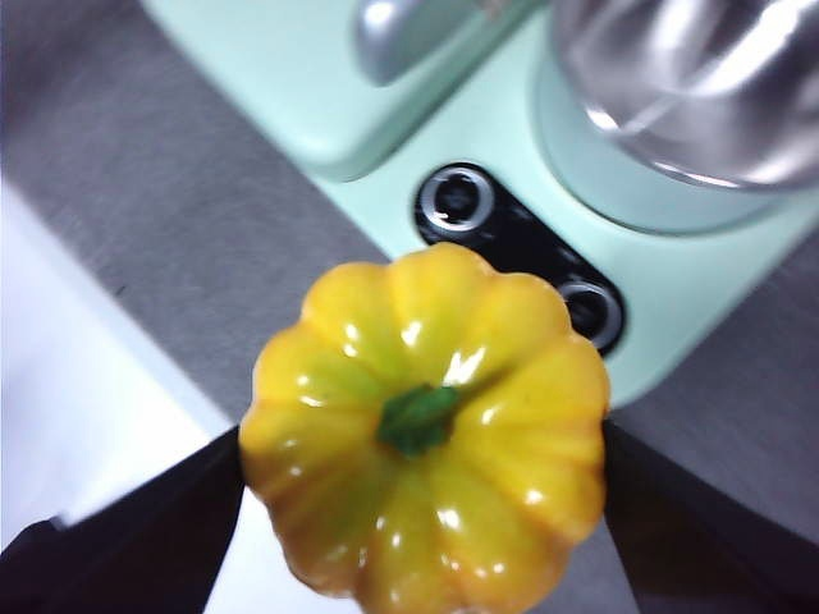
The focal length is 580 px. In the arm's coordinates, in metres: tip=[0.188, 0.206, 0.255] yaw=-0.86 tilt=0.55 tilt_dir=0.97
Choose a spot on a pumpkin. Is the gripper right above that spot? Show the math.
Pumpkin: pixel (425, 426)
Spot straight below the gripper: (424, 443)
Gap right in the picture: about 0.003 m
Gap up in the picture: about 0.004 m
Picture right, in the arm's axes = (cos(yaw), sin(yaw)) = (cos(-0.86), sin(-0.86)) = (0.652, -0.758)
Picture up, in the arm's axes = (-sin(yaw), cos(yaw)) = (0.758, 0.652)
Move = gap right * picture right + gap up * picture up = 0.003 * (0.652, -0.758) + 0.004 * (0.758, 0.652) = (0.005, 0.000) m
New position = tip + move = (0.188, 0.206) + (0.005, 0.000) = (0.193, 0.206) m
Length of the move = sqrt(0.005^2 + 0.000^2) = 0.005 m
Lined up (within 0.02 m)? 0.005 < 0.02, so yes
